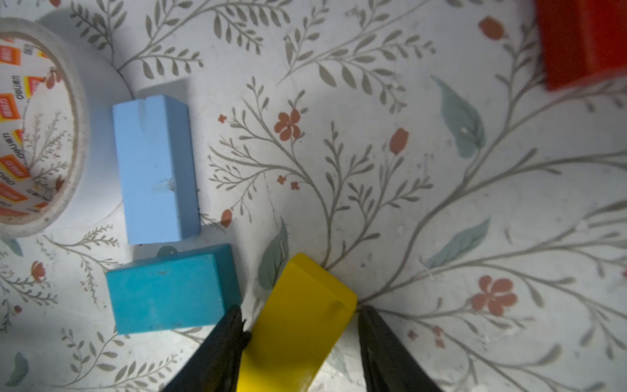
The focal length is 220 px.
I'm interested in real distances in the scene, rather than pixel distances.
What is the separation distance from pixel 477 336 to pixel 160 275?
0.137 metres

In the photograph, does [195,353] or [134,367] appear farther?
[134,367]

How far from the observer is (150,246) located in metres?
0.117

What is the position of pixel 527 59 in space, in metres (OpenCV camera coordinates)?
(0.084, -0.046, 0.082)

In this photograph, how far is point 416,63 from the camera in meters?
0.089

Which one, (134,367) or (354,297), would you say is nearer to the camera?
(354,297)

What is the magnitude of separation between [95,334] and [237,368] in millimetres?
104

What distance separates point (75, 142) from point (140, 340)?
101mm

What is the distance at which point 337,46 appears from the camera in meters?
0.094

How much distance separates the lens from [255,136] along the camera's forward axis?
103mm

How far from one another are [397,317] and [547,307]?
0.181 feet

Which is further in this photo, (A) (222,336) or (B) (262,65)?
(B) (262,65)

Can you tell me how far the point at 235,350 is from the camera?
0.276 feet

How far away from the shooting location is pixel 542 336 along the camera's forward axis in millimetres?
85

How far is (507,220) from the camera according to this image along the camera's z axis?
3.37 inches

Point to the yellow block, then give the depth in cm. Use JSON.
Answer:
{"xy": [305, 339], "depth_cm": 8.3}

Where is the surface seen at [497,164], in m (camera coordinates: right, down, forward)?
(0.075, -0.010, 0.085)

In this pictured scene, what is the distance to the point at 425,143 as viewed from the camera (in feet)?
0.295
